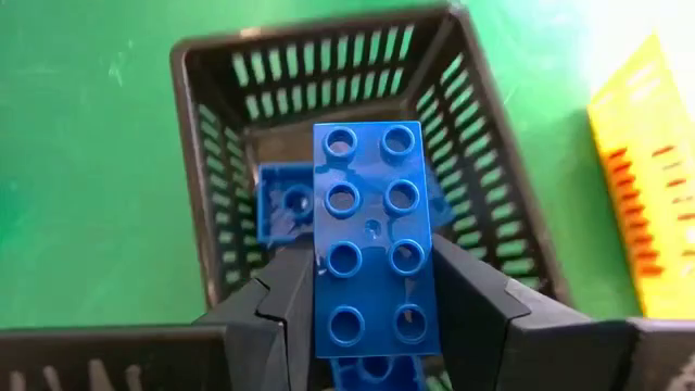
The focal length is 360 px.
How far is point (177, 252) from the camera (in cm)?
15.8
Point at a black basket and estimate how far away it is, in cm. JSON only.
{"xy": [387, 66], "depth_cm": 15.4}
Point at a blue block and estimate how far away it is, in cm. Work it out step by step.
Pixel: (375, 300)
Edge pixels: (369, 123), (377, 355)
Size in the image = √((377 - 369)² + (355 - 123)²) = 232 px
Physical size ≈ 6.2 cm
Depth = focal length · physical size / size in the image = 360 · 6.2 / 232 = 9.6 cm
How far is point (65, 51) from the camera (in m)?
0.173
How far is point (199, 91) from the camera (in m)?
0.126
